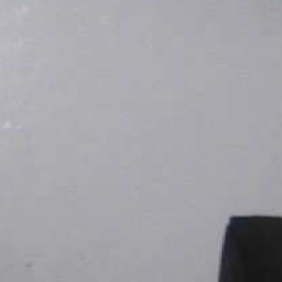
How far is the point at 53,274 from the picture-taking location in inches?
13.14

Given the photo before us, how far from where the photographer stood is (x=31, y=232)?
340 millimetres

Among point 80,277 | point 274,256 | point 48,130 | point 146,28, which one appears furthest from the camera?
point 146,28

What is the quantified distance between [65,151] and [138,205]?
0.160ft

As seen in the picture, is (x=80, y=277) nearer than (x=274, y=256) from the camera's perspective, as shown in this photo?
No

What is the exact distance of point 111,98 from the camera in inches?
14.72

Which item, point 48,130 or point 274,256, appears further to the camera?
point 48,130

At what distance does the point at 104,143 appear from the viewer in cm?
36.3

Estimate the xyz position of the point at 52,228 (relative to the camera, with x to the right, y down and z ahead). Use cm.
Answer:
(-4.6, 4.5, 34.2)

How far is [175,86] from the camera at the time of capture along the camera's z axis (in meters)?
0.381

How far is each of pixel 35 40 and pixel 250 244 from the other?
298mm

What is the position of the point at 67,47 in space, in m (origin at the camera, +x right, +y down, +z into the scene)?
(-0.043, -0.055, 0.383)

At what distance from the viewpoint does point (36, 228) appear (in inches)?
13.44

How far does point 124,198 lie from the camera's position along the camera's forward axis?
35.3 centimetres

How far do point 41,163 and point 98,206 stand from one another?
3.8cm

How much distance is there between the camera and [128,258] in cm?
34.1

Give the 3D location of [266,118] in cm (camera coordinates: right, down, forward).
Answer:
(7.1, -1.3, 38.0)

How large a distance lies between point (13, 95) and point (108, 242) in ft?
0.325

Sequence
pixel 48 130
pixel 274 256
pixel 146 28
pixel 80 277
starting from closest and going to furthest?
pixel 274 256 < pixel 80 277 < pixel 48 130 < pixel 146 28

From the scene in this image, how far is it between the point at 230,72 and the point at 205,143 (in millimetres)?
48

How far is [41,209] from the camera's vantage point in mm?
345
